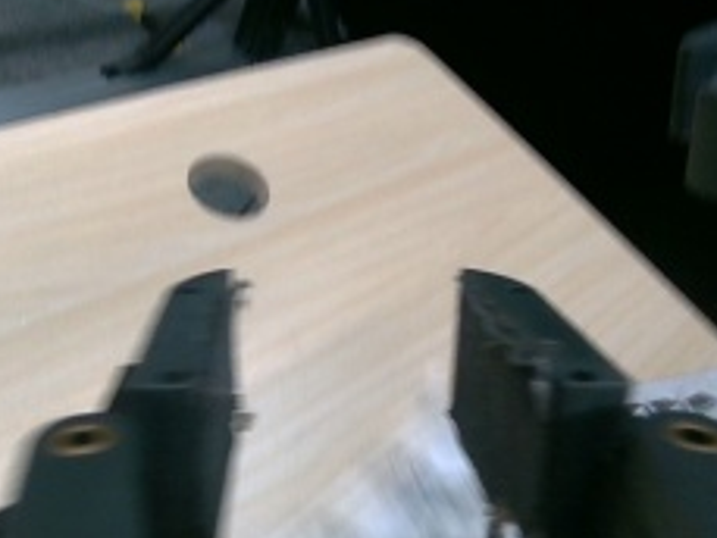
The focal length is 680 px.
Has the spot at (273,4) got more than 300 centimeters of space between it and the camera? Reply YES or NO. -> NO
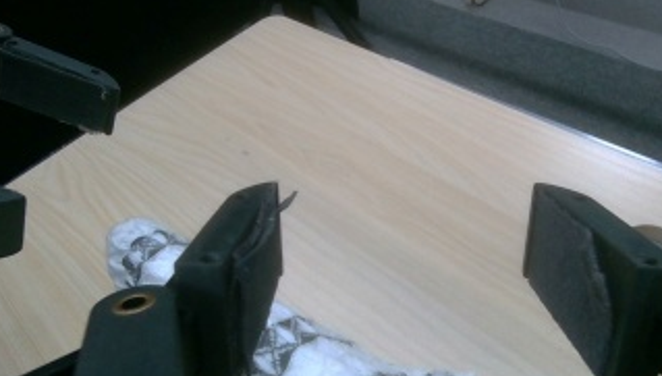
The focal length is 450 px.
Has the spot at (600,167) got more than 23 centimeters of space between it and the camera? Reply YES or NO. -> YES
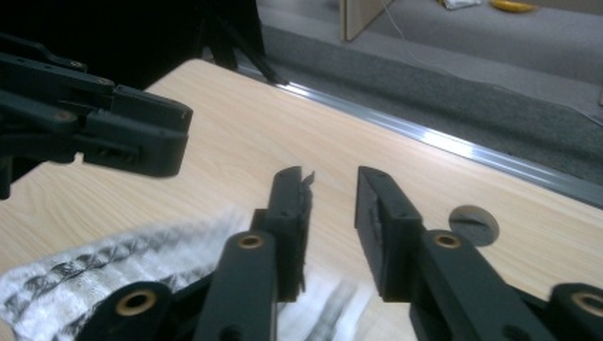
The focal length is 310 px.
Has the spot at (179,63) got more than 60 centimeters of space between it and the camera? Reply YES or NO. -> YES
